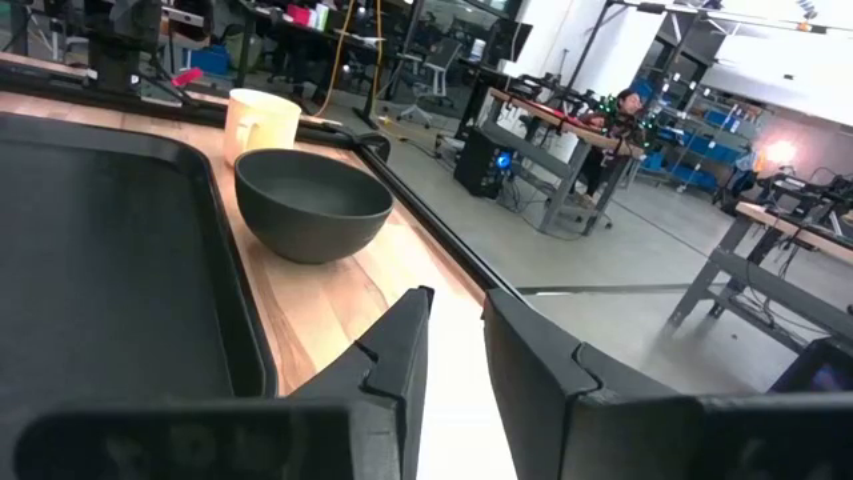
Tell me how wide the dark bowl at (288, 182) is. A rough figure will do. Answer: About 12cm
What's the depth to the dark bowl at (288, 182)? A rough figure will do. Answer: About 46cm
